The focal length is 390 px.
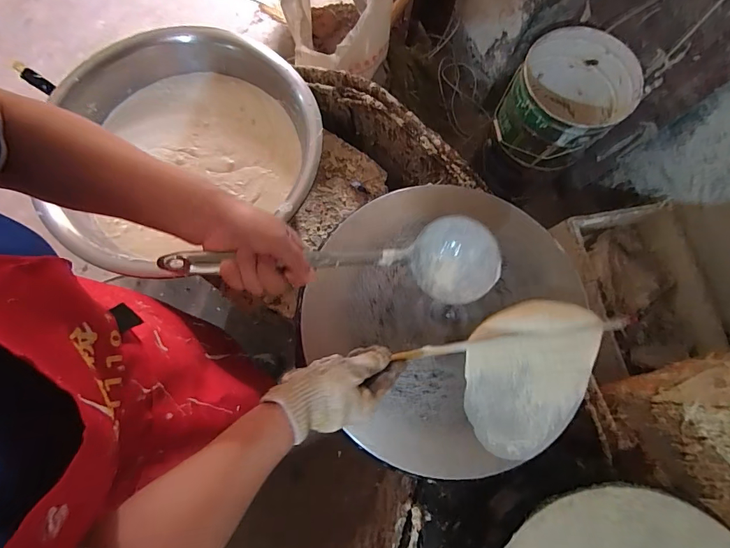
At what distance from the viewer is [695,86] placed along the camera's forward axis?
1.06m

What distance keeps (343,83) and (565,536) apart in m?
0.86

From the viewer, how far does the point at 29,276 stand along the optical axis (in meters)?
0.26

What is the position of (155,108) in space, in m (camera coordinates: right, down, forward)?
(-0.441, -0.348, 0.794)

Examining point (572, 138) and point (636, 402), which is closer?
point (636, 402)

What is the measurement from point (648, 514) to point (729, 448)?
22.8cm

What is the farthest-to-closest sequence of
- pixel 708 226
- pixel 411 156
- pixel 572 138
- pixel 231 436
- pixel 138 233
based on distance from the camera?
pixel 708 226
pixel 572 138
pixel 411 156
pixel 138 233
pixel 231 436

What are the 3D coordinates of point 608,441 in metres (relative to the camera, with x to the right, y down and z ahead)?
(0.409, 0.282, 0.692)

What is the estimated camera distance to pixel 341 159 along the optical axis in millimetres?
876

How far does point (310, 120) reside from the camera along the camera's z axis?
2.356 ft

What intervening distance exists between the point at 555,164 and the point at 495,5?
63.8 centimetres

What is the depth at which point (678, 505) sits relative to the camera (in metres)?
0.50

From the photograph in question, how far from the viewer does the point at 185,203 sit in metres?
0.35

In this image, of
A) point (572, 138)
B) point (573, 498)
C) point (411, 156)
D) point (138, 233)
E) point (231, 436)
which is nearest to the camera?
point (231, 436)

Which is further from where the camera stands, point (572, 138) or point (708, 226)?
point (708, 226)

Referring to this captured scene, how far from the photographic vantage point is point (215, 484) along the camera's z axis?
1.104ft

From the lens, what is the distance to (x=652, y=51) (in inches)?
45.20

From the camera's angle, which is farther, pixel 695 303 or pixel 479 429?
pixel 695 303

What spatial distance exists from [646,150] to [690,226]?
10.84 inches

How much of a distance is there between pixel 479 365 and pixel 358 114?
63.3 centimetres

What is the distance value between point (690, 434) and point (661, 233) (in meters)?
0.92

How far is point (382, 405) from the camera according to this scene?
0.51 meters

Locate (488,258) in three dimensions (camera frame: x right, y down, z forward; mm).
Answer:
(133, -18, 434)
